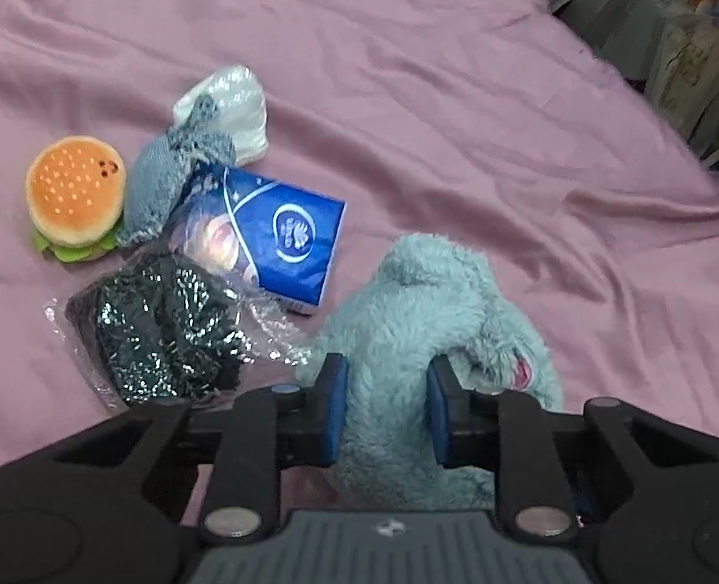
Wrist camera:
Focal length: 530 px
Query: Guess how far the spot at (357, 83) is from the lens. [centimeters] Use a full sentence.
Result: Relative to the camera, the spot at (357, 83) sits at a depth of 29.7 cm.
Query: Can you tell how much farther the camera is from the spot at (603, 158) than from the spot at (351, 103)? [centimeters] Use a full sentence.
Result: In this image, the spot at (603, 158) is behind the spot at (351, 103) by roughly 7.1 cm.
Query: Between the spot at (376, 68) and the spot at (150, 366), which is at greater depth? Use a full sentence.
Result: Looking at the spot at (376, 68) and the spot at (150, 366), the one further back is the spot at (376, 68).
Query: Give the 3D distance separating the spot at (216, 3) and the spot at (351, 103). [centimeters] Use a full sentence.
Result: The Euclidean distance from the spot at (216, 3) to the spot at (351, 103) measures 11.8 cm.
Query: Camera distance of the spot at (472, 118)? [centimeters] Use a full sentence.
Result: The distance from the camera to the spot at (472, 118) is 31.6 cm.
